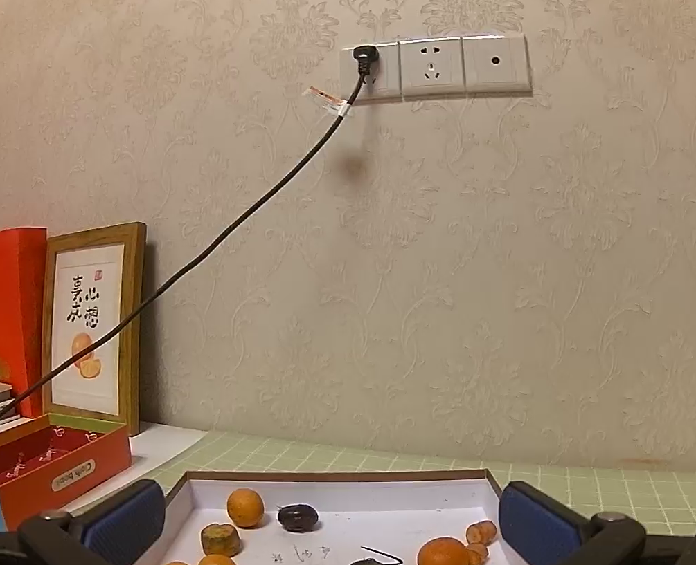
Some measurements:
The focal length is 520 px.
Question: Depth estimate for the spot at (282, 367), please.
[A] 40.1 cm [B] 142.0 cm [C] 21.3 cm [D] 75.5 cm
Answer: [D]

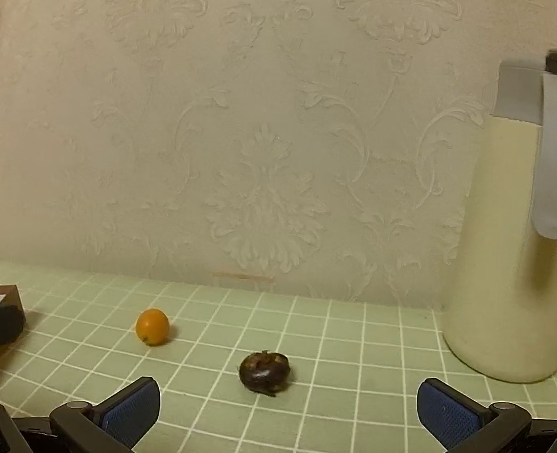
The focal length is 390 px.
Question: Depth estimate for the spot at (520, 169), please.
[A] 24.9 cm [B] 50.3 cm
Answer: [A]

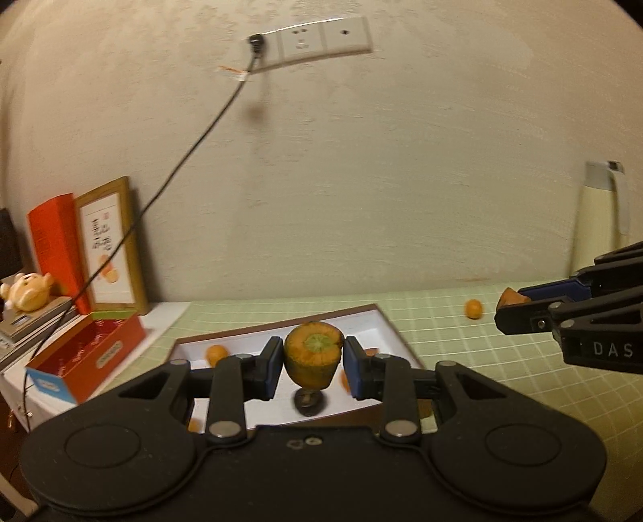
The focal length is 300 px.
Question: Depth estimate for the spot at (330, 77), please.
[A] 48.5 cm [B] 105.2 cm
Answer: [A]

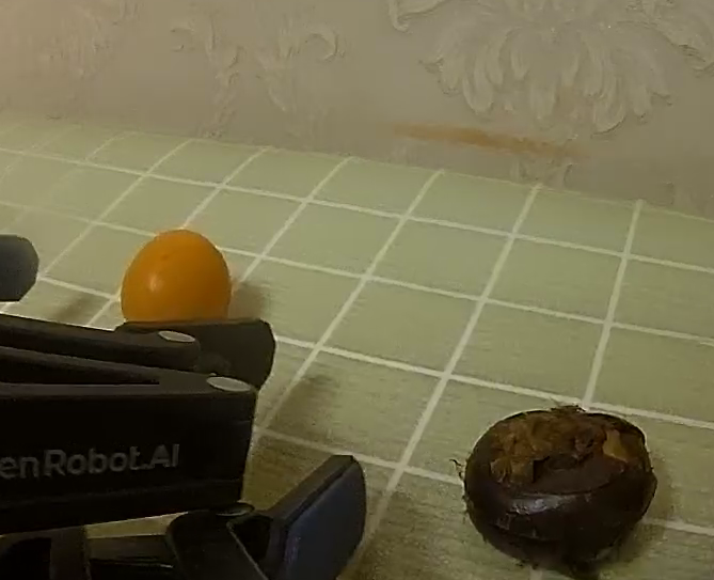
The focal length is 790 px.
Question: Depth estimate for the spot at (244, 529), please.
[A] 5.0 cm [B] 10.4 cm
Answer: [B]

